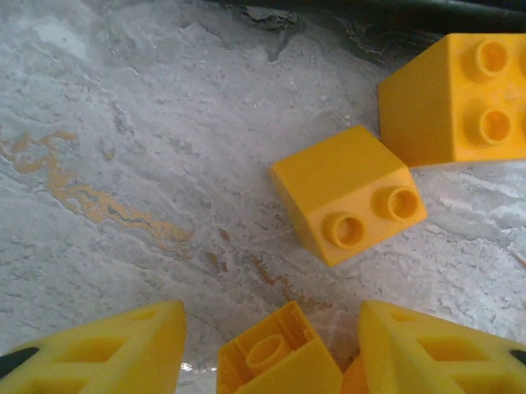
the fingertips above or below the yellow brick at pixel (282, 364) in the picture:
above
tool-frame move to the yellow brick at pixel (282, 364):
right 0.003 m, down 0.001 m, back 0.014 m
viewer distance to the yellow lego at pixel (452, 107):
0.078 m
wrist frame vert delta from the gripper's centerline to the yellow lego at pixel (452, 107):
up 0.058 m
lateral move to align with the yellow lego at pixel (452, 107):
right 0.044 m
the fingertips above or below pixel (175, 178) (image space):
below
